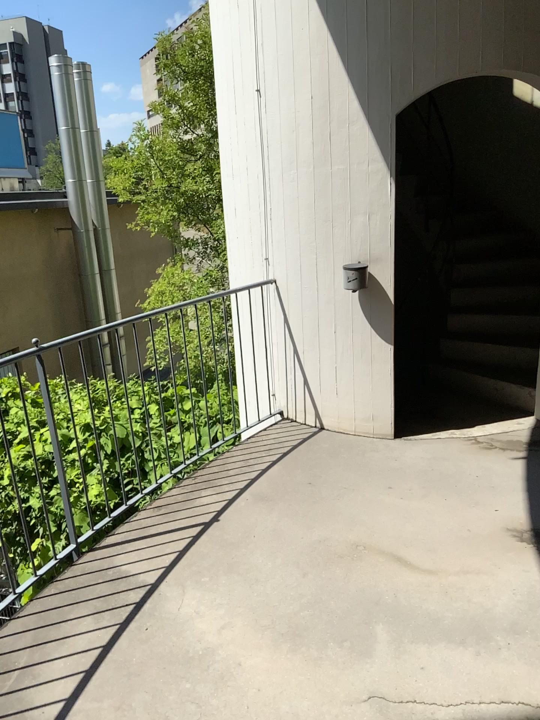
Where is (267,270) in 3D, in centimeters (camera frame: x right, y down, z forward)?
(-1, -58, 422)

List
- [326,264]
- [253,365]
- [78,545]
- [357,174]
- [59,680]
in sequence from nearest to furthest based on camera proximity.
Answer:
[59,680] → [78,545] → [357,174] → [326,264] → [253,365]

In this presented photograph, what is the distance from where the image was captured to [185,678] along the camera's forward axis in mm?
2068

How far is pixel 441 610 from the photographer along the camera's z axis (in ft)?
7.65

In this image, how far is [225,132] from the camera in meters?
4.25

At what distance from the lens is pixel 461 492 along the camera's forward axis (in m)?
3.21

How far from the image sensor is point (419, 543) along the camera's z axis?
109 inches

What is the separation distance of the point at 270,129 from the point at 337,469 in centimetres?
220

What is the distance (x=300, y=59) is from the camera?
3.59m

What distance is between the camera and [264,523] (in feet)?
9.88

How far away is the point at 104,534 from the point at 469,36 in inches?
128

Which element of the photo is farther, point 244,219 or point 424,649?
point 244,219

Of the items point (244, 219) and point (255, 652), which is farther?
point (244, 219)

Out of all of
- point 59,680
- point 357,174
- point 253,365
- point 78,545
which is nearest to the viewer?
point 59,680

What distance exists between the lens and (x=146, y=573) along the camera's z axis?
8.68ft

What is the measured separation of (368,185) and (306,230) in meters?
0.50

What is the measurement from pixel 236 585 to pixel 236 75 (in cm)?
321

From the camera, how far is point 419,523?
2.93 m

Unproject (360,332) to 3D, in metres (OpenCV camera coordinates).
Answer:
(0.58, -0.13, 3.83)

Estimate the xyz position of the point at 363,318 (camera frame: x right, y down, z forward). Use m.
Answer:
(0.59, -0.22, 3.80)

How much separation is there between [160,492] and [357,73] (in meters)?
2.62

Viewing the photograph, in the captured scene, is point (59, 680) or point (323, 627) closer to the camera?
point (59, 680)

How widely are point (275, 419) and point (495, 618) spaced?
229 centimetres
